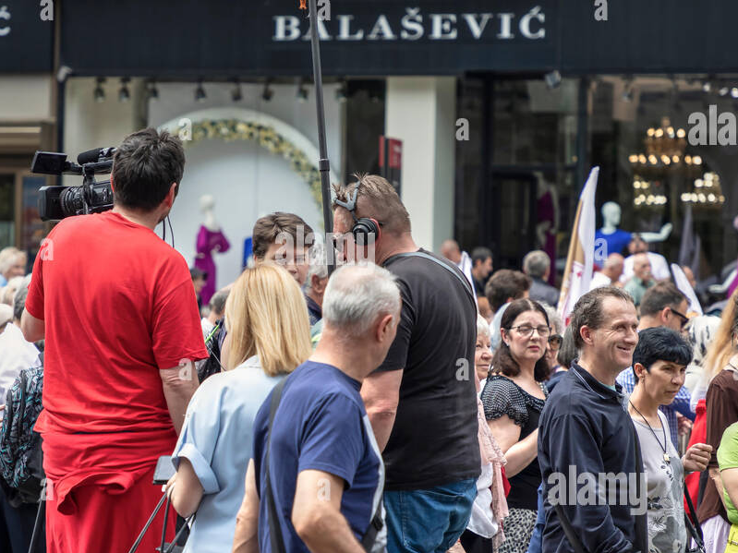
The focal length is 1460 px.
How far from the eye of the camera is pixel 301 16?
17474mm

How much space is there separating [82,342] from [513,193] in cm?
1270

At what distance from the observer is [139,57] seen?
17.8 metres

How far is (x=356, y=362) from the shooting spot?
12.7ft

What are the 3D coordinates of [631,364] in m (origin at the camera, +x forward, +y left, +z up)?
(5.55, -0.99, -0.33)

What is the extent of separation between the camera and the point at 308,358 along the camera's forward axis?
4256 millimetres

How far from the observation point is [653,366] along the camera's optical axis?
18.6ft

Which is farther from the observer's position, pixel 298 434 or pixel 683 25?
pixel 683 25

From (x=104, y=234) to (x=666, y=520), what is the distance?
233cm

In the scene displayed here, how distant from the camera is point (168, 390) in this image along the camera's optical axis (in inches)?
192

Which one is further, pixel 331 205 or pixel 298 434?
pixel 331 205

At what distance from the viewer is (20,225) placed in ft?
59.8

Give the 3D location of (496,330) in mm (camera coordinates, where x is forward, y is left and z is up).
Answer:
(9588, -834, -351)

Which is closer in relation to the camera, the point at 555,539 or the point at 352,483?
the point at 352,483

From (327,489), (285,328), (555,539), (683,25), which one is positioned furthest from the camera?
(683,25)

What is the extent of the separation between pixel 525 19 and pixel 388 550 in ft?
41.3

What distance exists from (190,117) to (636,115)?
540cm

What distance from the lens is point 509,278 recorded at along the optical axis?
963 cm

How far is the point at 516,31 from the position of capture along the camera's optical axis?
16733 millimetres

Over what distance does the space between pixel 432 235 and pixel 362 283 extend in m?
13.1

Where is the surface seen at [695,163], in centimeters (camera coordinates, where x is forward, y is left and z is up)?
(1643, -365, 126)

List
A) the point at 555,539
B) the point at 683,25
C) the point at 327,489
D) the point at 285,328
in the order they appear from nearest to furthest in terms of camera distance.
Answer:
the point at 327,489, the point at 285,328, the point at 555,539, the point at 683,25

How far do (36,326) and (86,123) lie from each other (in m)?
13.3
